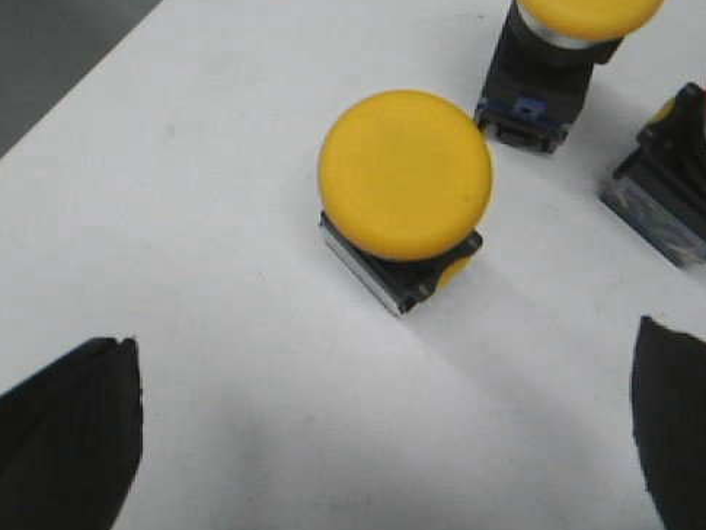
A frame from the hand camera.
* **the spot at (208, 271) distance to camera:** 8.8 inches
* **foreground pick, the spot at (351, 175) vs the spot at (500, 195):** the spot at (351, 175)
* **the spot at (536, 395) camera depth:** 8.4 inches
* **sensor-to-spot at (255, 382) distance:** 8.5 inches
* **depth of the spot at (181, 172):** 9.2 inches
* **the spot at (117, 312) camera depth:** 8.8 inches
